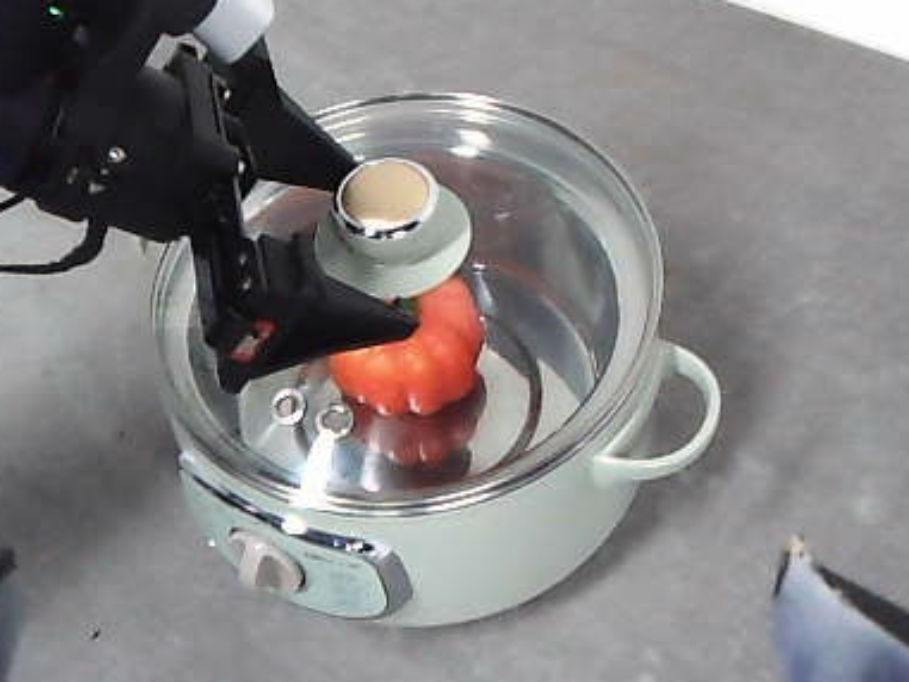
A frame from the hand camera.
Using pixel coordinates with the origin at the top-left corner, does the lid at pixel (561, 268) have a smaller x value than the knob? no
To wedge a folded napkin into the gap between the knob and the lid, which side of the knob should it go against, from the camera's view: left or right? right
